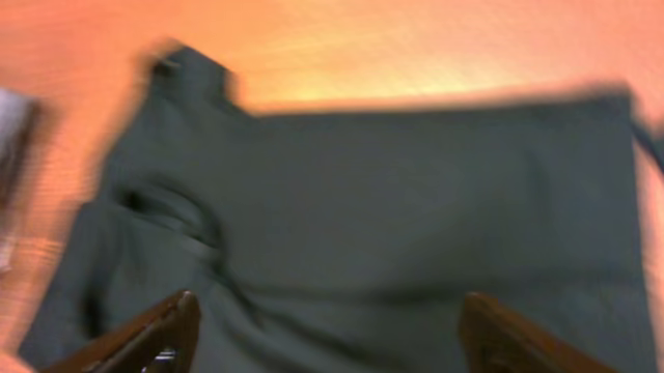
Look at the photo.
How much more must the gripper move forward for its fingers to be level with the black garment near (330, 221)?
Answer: Still 22.4 centimeters.
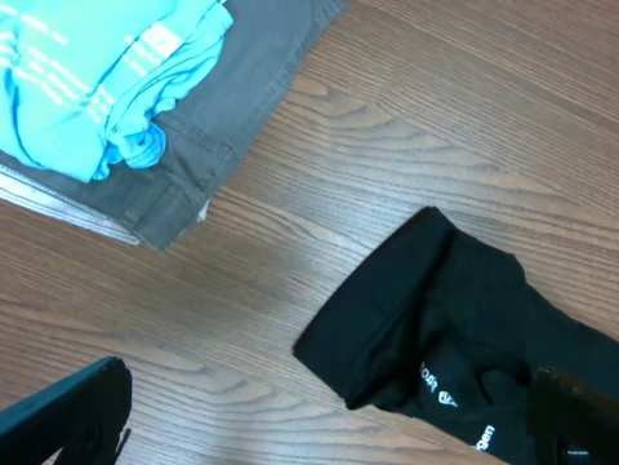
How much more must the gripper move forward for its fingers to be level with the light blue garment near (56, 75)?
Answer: Still 22.4 centimeters.
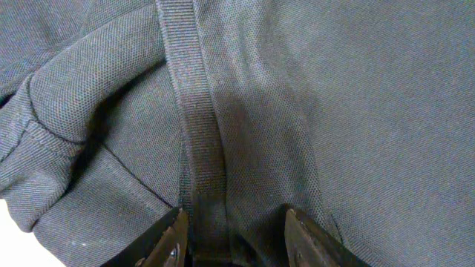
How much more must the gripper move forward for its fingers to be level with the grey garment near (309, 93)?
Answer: Still 5.4 centimeters.
